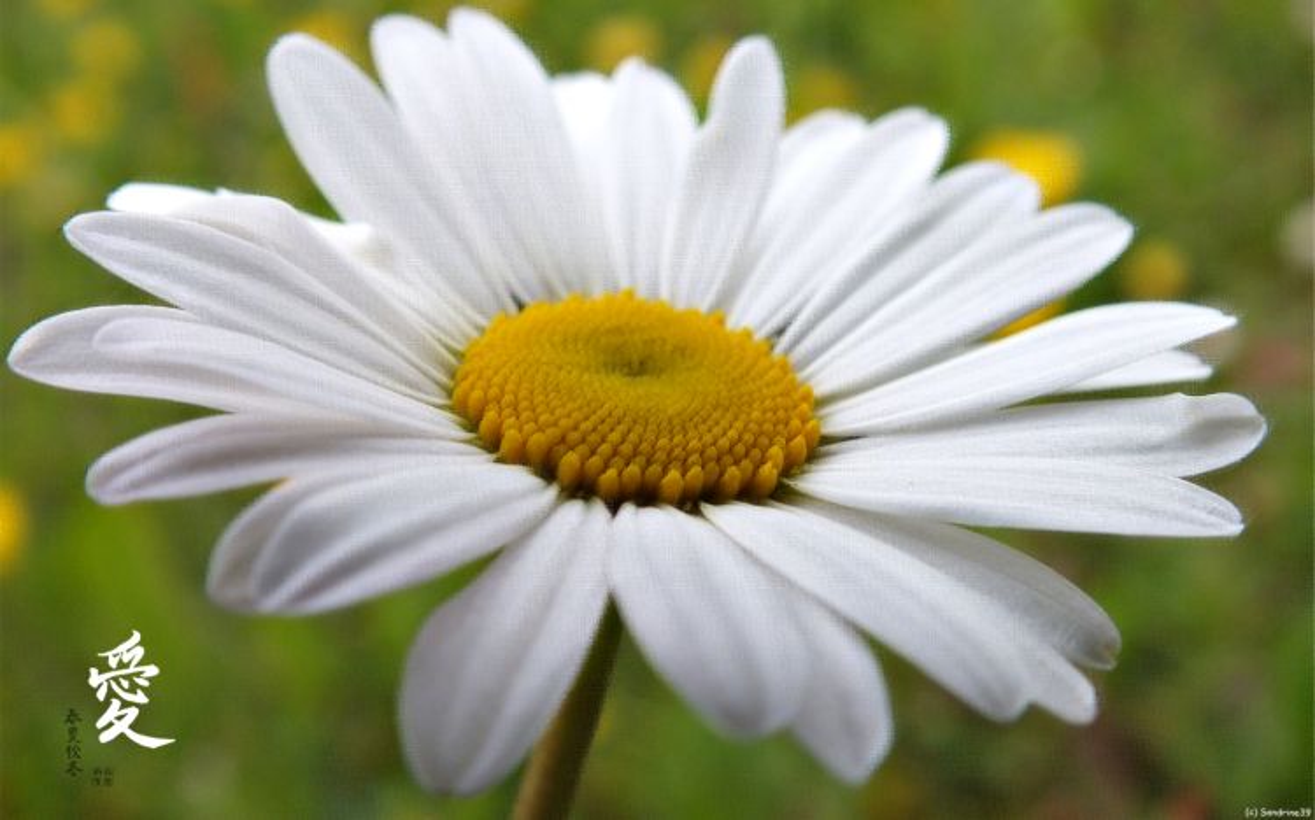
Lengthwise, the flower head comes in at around 5.0 cm.
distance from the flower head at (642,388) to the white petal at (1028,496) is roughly 1.8 cm
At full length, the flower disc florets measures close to 1.6 cm.
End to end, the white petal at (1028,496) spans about 1.7 cm.
